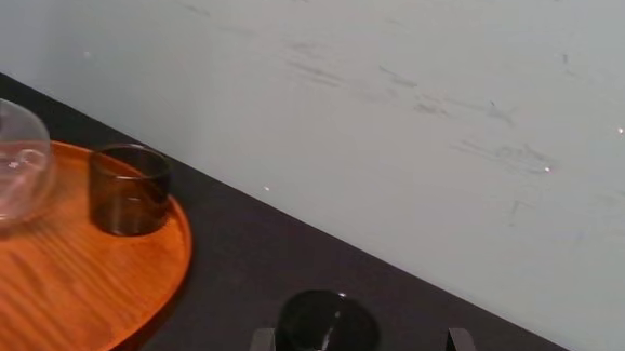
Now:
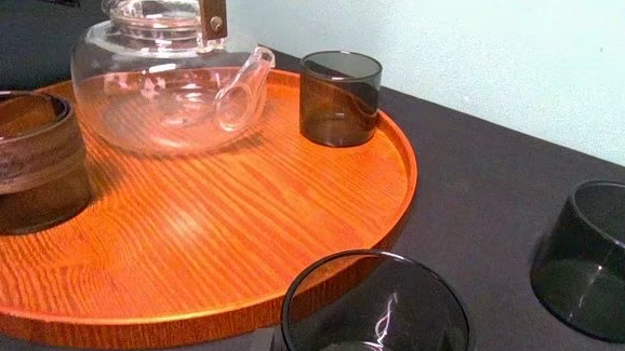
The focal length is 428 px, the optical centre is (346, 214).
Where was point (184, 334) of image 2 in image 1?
out of view
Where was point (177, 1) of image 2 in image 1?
out of view
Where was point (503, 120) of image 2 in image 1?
[296, 211]
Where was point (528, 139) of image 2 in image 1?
[311, 231]
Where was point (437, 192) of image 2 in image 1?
[208, 284]
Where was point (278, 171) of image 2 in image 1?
[49, 260]
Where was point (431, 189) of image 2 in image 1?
[205, 281]
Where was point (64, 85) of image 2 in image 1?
out of view
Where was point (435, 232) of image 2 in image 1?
[192, 325]
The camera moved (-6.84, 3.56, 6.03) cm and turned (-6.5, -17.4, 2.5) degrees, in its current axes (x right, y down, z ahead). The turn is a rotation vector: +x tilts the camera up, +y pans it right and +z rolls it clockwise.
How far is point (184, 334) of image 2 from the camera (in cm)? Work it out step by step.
Match in image 1: out of view, so can't triangulate
Depth by eye ≈ 19.0 cm
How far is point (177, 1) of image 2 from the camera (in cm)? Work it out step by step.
Match in image 1: out of view, so can't triangulate
Depth by eye ≈ 29.8 cm
